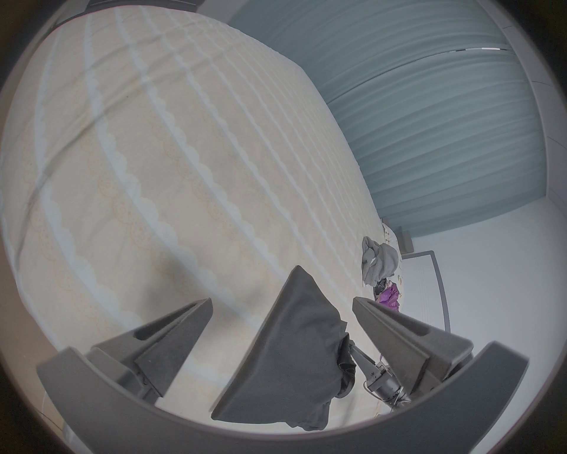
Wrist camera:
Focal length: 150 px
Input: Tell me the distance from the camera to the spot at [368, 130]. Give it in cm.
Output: 113.1
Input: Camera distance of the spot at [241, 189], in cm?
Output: 19.9
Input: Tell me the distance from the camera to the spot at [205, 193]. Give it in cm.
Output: 16.0
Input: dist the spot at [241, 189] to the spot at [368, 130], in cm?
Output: 150.0
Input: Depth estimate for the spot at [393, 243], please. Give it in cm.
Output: 111.1
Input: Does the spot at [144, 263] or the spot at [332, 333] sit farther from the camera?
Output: spot at [332, 333]
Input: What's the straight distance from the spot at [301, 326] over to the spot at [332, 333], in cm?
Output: 11.2
